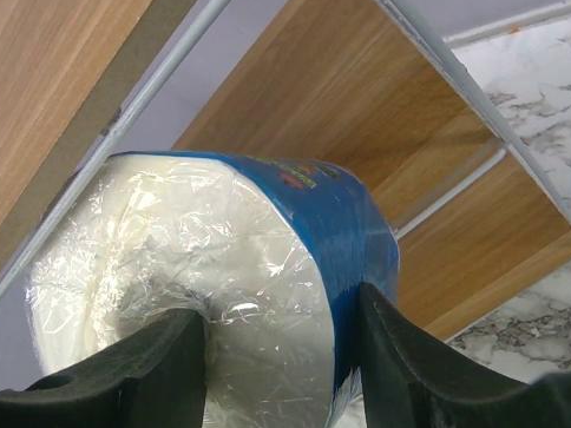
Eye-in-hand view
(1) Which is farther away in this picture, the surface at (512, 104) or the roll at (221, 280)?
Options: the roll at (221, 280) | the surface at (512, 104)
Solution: the surface at (512, 104)
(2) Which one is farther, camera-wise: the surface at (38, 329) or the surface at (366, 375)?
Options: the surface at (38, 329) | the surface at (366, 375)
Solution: the surface at (38, 329)
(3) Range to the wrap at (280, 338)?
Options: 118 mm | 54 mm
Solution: 118 mm
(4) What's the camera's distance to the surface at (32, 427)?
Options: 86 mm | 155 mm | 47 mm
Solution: 47 mm
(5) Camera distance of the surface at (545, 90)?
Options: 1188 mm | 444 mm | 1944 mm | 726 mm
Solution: 444 mm
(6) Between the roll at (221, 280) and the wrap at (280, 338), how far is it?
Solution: 22 mm
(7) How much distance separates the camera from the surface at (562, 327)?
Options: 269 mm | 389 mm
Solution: 389 mm
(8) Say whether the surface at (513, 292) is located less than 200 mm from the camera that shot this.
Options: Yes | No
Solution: No
